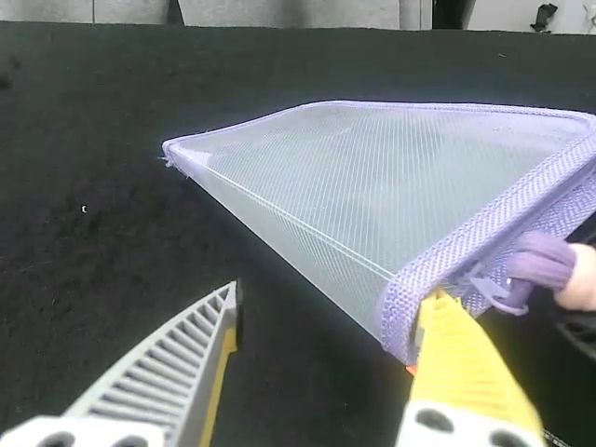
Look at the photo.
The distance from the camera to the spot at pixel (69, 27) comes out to 413 millimetres.
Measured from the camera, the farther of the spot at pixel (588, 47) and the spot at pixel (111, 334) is the spot at pixel (588, 47).
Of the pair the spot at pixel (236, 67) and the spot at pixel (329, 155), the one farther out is the spot at pixel (236, 67).
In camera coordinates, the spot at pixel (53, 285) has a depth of 243 millimetres.
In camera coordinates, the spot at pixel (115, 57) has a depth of 378 millimetres.
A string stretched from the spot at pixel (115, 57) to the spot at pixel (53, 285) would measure 227 millimetres.
